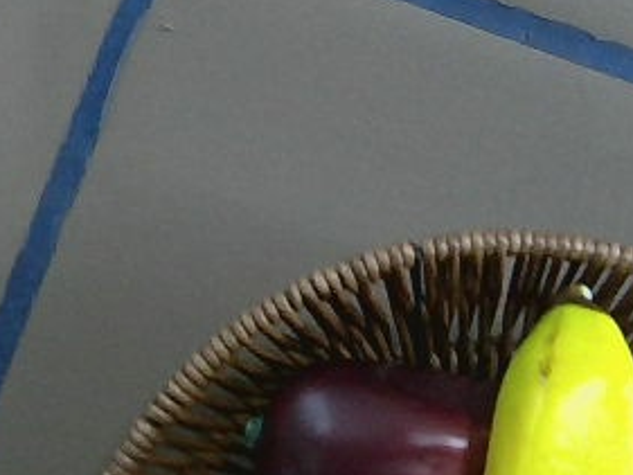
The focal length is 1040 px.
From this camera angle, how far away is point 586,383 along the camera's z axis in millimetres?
233

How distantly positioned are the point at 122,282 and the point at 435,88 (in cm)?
11.1

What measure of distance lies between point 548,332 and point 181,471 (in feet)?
0.354

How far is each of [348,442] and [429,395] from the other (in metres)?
0.024

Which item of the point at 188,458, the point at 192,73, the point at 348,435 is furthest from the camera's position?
the point at 192,73

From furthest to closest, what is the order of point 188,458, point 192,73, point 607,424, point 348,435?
point 192,73
point 188,458
point 348,435
point 607,424

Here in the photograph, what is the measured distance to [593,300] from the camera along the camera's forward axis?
284 mm

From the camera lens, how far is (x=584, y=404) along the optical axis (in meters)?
0.231

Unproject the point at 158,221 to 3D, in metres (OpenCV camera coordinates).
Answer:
(-0.047, -0.005, 0.312)

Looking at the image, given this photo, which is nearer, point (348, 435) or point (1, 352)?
point (348, 435)

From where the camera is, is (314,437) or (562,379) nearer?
(562,379)

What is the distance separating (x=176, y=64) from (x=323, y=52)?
4.4 cm

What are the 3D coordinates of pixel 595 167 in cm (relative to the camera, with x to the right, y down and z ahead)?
(8.3, -2.1, 31.5)

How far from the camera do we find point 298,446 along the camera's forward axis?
26.5cm

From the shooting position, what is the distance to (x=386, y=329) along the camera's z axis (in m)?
0.291

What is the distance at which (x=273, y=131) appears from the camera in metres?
0.311

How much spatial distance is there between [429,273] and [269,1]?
0.098 m

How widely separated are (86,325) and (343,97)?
10.3cm

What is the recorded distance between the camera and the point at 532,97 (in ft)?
1.029

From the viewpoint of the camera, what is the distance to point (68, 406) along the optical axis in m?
0.313

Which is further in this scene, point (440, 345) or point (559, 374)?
point (440, 345)

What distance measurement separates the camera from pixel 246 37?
1.016 feet

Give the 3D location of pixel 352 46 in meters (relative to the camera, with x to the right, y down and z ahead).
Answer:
(0.011, -0.058, 0.311)
